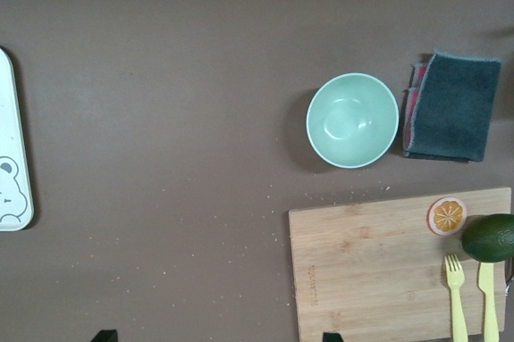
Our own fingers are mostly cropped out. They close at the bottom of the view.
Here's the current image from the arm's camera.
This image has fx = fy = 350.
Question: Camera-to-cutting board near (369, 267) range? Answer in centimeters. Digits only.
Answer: 52.7

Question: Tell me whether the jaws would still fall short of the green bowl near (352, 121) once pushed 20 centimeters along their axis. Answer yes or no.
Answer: yes

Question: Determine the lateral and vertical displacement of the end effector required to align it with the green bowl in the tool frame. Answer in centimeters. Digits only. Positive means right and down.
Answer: [16.3, -15.2]

